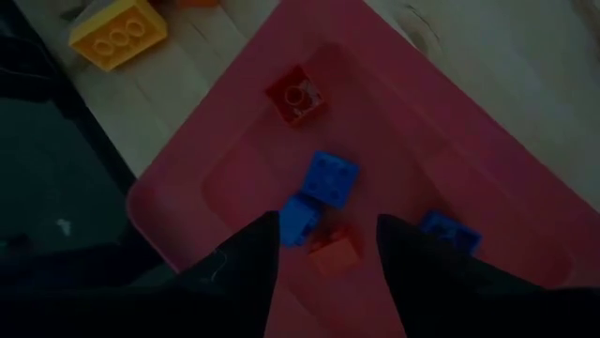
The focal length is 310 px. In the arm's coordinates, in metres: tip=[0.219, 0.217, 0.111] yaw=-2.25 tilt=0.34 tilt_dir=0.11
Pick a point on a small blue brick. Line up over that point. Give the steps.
Small blue brick: at (301, 214)
Going straight down, the gripper lands at: (354, 180)
Offset right in the picture ≈ -0.034 m
Offset up in the picture ≈ -0.023 m
Picture right, in the arm's axes = (cos(yaw), sin(yaw)) = (cos(-2.25), sin(-2.25)) = (-0.628, -0.778)
Picture up, in the arm's axes = (-sin(yaw), cos(yaw)) = (0.778, -0.628)
Move = offset right × picture right + offset up × picture up = -0.034 × (-0.628, -0.778) + (-0.023) × (0.778, -0.628) = (0.003, 0.041) m
New position = tip + move = (0.219, 0.217) + (0.003, 0.041) = (0.222, 0.258) m
Length of the move = √(0.003² + 0.041²) = 0.041 m
Lined up before moving (within 0.02 m)? 0.041 ≥ 0.02, so no
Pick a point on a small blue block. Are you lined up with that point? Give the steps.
Small blue block: at (332, 174)
Going straight down, the gripper lands at: (354, 180)
Offset right in the picture ≈ -0.015 m
Offset up in the picture ≈ 0.003 m
Picture right, in the arm's axes = (cos(yaw), sin(yaw)) = (cos(-2.25), sin(-2.25)) = (-0.628, -0.778)
Picture up, in the arm's axes = (-sin(yaw), cos(yaw)) = (0.778, -0.628)
Move = offset right × picture right + offset up × picture up = -0.015 × (-0.628, -0.778) + 0.003 × (0.778, -0.628) = (0.012, 0.010) m
New position = tip + move = (0.219, 0.217) + (0.012, 0.010) = (0.231, 0.227) m
Length of the move = √(0.012² + 0.010²) = 0.016 m
Lined up (within 0.02 m)? 0.016 < 0.02, so yes
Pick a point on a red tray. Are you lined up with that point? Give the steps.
Red tray: at (400, 123)
Going straight down, the gripper lands at: (354, 180)
Offset right in the picture ≈ 0.030 m
Offset up in the picture ≈ 0.038 m
Picture right, in the arm's axes = (cos(yaw), sin(yaw)) = (cos(-2.25), sin(-2.25)) = (-0.628, -0.778)
Picture up, in the arm's axes = (-sin(yaw), cos(yaw)) = (0.778, -0.628)
Move = offset right × picture right + offset up × picture up = 0.030 × (-0.628, -0.778) + 0.038 × (0.778, -0.628) = (0.011, -0.047) m
New position = tip + move = (0.219, 0.217) + (0.011, -0.047) = (0.230, 0.170) m
Length of the move = √(0.011² + (-0.047)²) = 0.048 m
Lined up (within 0.02 m)? 0.048 ≥ 0.02, so no
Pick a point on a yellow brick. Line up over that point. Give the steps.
Yellow brick: at (126, 27)
Going straight down, the gripper lands at: (354, 180)
Offset right in the picture ≈ -0.172 m
Offset up in the picture ≈ 0.108 m
Picture right, in the arm's axes = (cos(yaw), sin(yaw)) = (cos(-2.25), sin(-2.25)) = (-0.628, -0.778)
Picture up, in the arm's axes = (-sin(yaw), cos(yaw)) = (0.778, -0.628)
Move = offset right × picture right + offset up × picture up = -0.172 × (-0.628, -0.778) + 0.108 × (0.778, -0.628) = (0.192, 0.066) m
New position = tip + move = (0.219, 0.217) + (0.192, 0.066) = (0.411, 0.283) m
Length of the move = √(0.192² + 0.066²) = 0.203 m
Lined up before moving (within 0.02 m)? 0.203 ≥ 0.02, so no
